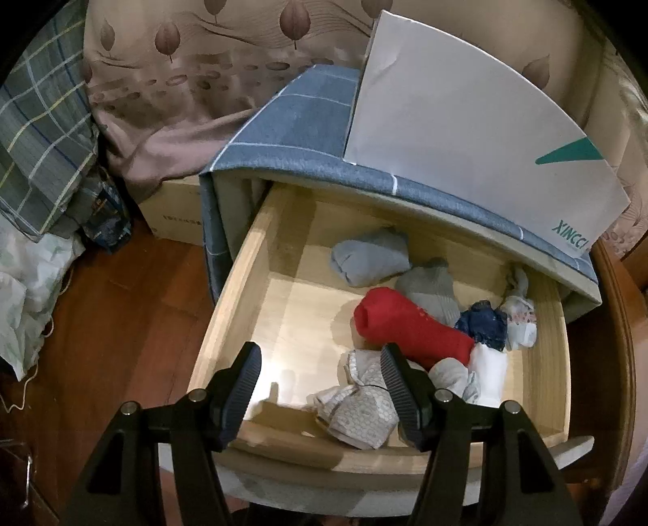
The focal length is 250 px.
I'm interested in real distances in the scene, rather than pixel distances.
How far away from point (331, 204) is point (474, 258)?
238 millimetres

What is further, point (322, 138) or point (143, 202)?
point (143, 202)

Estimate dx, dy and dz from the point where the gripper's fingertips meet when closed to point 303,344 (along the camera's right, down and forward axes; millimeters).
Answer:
(-17, 31, 114)

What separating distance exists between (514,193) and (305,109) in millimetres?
212

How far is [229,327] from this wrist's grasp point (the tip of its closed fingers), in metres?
0.078

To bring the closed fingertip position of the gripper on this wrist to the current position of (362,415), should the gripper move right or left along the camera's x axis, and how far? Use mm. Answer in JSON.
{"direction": "right", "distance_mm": 33}

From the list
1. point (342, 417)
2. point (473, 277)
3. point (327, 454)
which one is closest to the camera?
point (327, 454)

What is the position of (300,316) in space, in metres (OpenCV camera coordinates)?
(-0.021, 0.039, 0.258)

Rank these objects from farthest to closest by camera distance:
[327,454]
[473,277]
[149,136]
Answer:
[149,136]
[473,277]
[327,454]

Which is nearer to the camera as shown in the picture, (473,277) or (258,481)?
(258,481)

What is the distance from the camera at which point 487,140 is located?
124 millimetres

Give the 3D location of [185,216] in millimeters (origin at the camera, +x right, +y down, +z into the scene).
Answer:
(-333, -154, 536)

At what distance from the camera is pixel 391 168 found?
16.5 cm

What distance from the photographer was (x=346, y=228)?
0.323 m

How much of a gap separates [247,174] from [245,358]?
127 millimetres

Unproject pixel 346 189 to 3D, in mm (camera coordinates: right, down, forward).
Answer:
(18, -61, 162)

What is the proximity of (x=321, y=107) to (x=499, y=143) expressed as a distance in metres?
0.179

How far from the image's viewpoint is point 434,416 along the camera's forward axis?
6.6cm

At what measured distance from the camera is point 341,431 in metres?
0.161

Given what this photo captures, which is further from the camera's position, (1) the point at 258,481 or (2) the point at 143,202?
(2) the point at 143,202

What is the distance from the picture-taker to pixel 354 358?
22.5 centimetres

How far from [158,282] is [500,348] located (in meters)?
0.748

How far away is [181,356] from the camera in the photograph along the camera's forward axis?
505 millimetres

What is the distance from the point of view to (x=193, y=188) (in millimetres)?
451

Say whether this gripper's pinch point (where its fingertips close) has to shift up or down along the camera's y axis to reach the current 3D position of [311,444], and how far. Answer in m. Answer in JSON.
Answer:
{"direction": "down", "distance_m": 0.077}

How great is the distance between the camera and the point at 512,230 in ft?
0.546

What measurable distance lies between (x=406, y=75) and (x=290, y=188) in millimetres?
179
